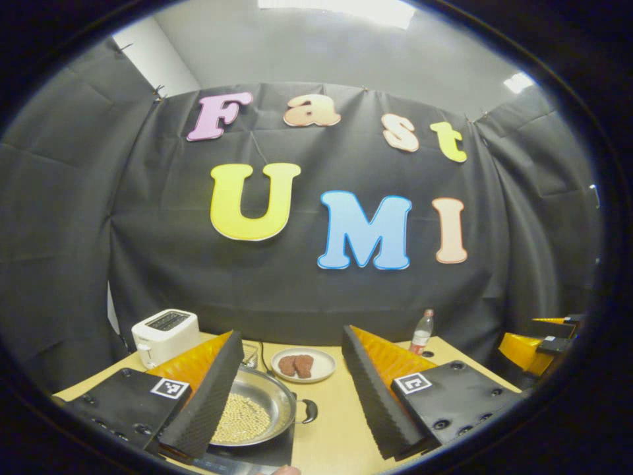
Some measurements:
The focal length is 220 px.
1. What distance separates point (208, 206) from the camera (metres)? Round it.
0.70 m
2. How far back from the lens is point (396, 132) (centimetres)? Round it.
83 cm
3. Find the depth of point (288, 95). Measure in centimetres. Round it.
78 cm
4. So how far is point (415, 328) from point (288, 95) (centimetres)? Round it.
130 cm
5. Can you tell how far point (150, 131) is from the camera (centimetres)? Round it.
70 cm
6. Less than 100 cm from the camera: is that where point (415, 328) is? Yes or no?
Yes
